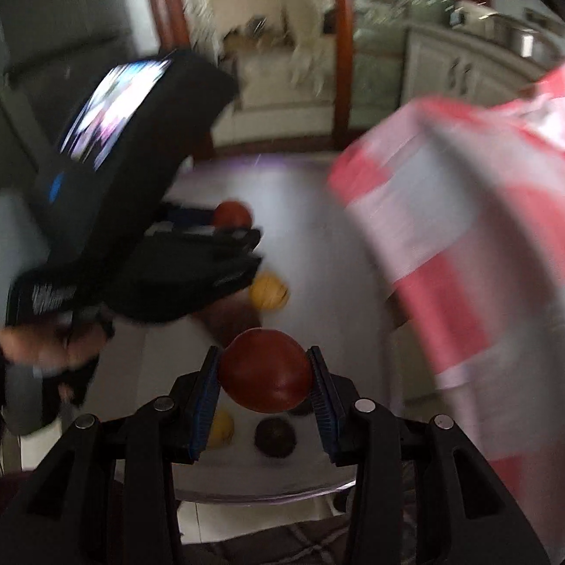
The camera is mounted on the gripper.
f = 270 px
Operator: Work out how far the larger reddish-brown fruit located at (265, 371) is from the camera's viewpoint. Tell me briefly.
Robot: I'd estimate 10.1 cm.
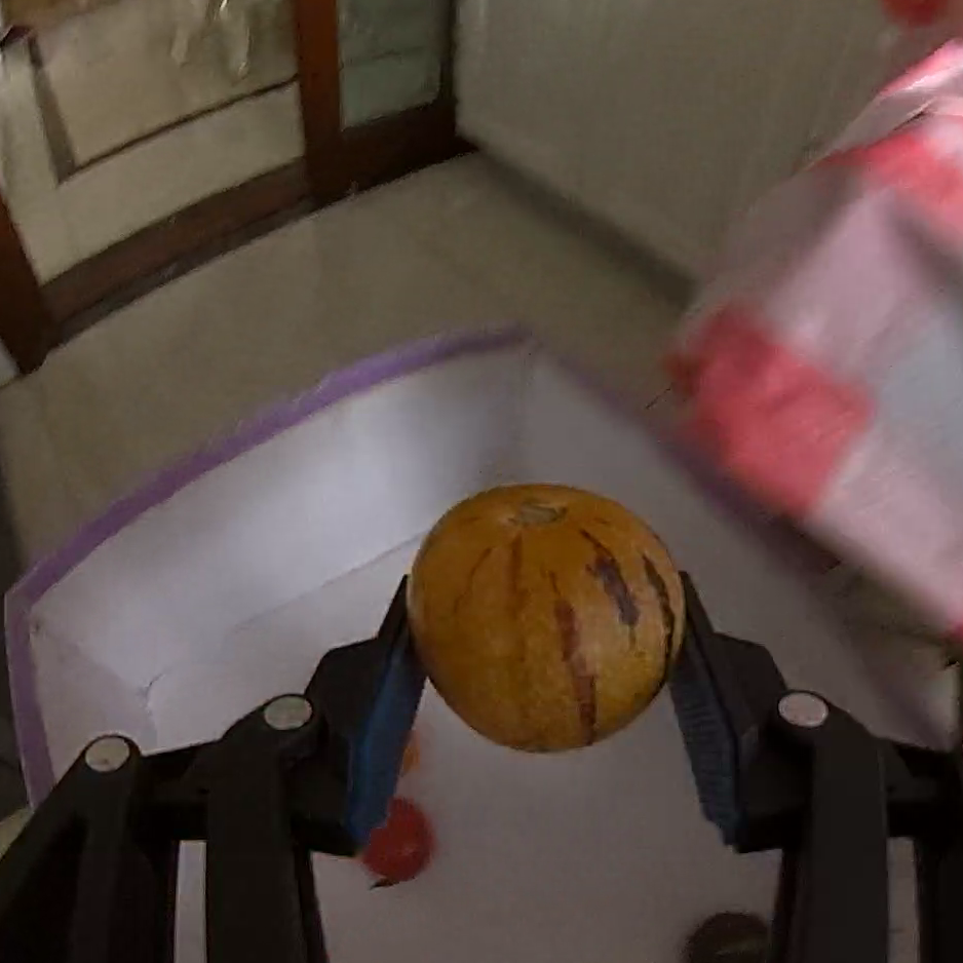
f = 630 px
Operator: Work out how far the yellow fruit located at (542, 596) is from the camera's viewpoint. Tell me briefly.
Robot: I'd estimate 8.4 cm.
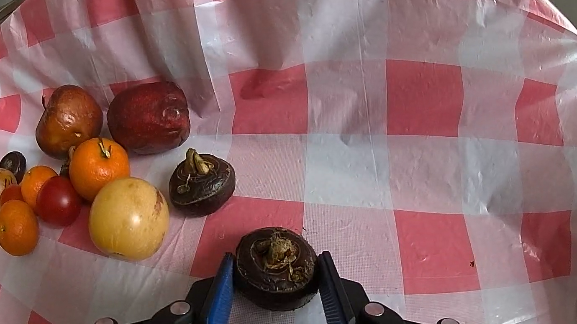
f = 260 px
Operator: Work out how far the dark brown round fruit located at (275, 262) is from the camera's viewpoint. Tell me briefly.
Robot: I'd estimate 10.3 cm.
